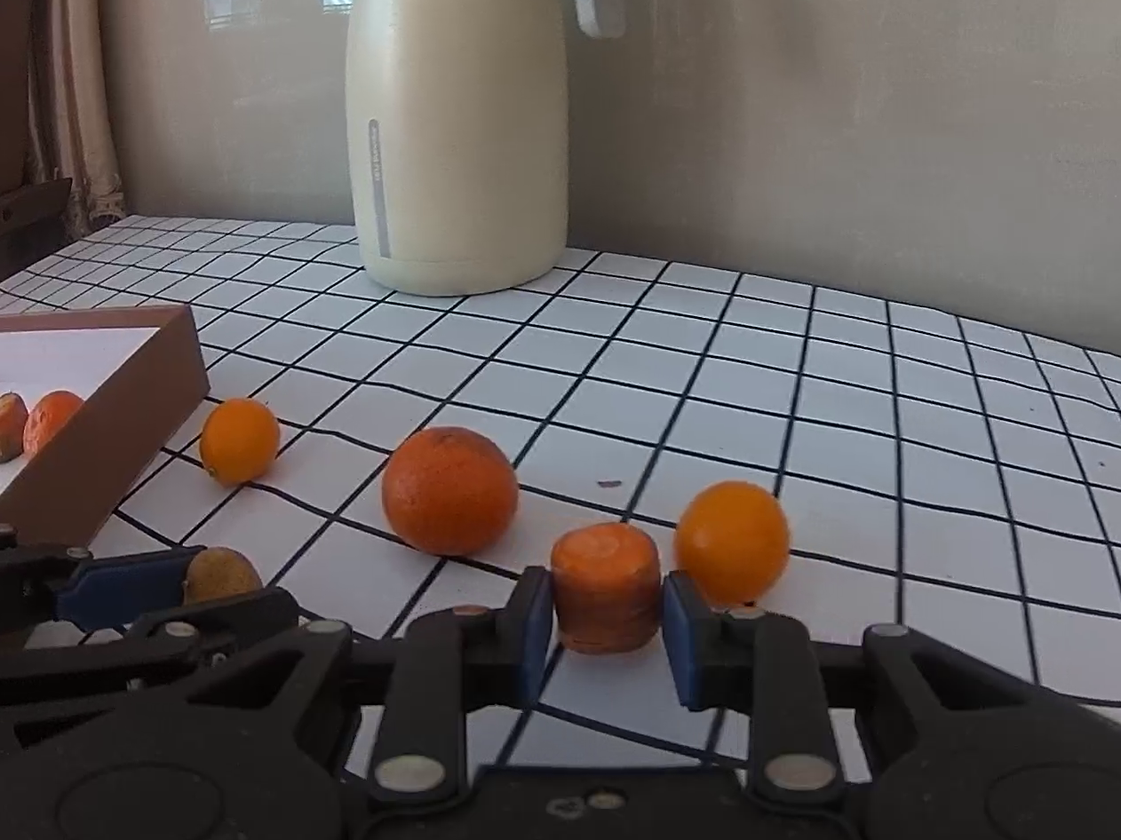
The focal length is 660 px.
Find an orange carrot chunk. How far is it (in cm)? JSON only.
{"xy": [606, 568], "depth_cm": 13.8}
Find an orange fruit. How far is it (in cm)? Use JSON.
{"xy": [735, 536], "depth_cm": 17.9}
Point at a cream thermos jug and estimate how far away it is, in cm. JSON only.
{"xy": [457, 95], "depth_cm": 30.9}
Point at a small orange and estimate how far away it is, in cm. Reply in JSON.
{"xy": [235, 439], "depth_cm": 21.9}
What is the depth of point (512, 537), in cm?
21.5
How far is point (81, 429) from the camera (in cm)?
19.0
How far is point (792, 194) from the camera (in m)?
0.41
